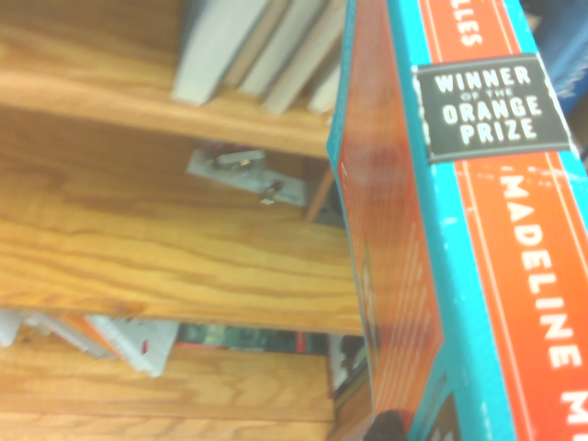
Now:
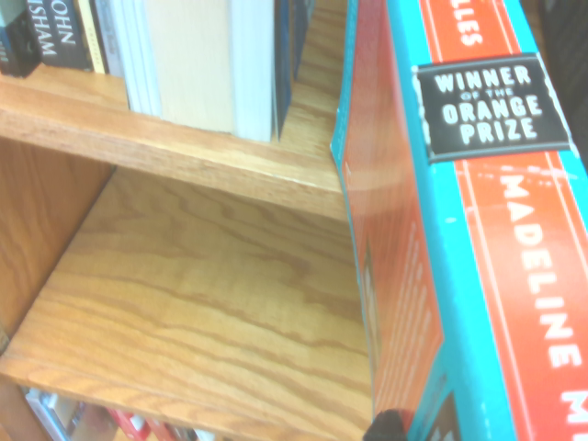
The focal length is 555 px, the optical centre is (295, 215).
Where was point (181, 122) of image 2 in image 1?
out of view
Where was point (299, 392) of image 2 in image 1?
[60, 270]
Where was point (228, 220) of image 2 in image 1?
out of view
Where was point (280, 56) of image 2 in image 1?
out of view
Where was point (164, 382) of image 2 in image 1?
out of view
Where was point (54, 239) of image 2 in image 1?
out of view
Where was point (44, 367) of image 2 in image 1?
out of view
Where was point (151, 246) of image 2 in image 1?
out of view
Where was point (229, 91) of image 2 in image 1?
out of view
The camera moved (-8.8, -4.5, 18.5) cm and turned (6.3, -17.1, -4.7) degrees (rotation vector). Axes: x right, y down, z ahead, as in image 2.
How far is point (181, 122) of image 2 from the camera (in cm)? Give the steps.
In image 1: out of view, so can't triangulate
Estimated depth ≈ 27.8 cm
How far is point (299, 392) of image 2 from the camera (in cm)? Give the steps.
In image 1: (60, 270)
Lens distortion: small
Corrected for the turn = (60, 270) rotated by (-6.3, 17.1, 4.7) degrees = (230, 314)
Shift in y = 314 − 392 = -78 px
Pixels from centre = 314 − 215 = 99 px
Depth = (focal length × move down − pixels from centre × move ahead) ÷ shift = (555 × (-4.5) − 99 × 18.5) ÷ (-78) = (-2497.5 − 1831.5) ÷ (-78) = -4329 ÷ (-78) = 55.5 cm
